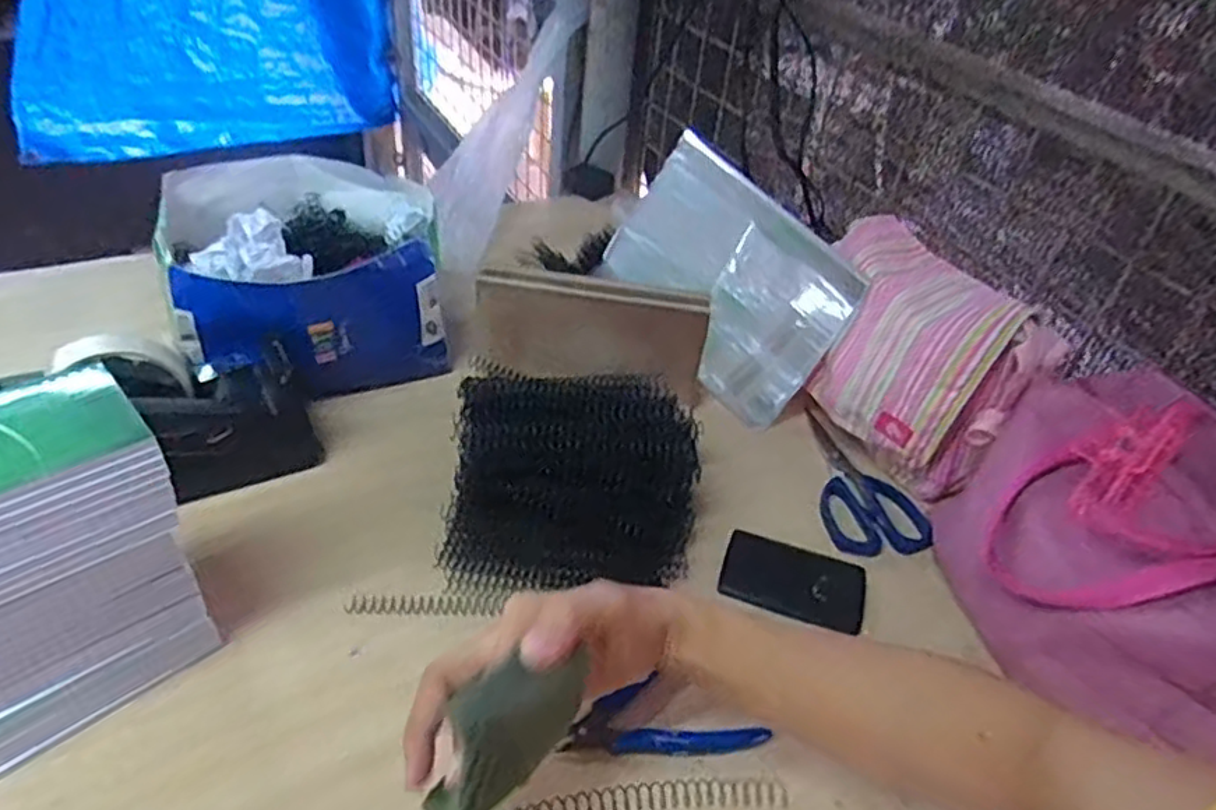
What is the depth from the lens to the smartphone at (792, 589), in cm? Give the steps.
Edge pixels: (722, 561), (865, 604)
Physical span across the line of sight ≈ 10.8 cm
Apparent span = √((865 − 722)² + (604 − 561)²) = 149 px
Focal length ≈ 790 px
Distance from the camera = focal length × physical span / apparent span = 790 × 10.8 / 149 = 57.3 cm
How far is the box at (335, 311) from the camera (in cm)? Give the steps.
Edge pixels: (163, 279), (437, 279)
Physical span across the line of sight ≈ 23.9 cm
Apparent span = 437 − 163 = 274 px
Distance from the camera = focal length × physical span / apparent span = 790 × 23.9 / 274 = 68.9 cm
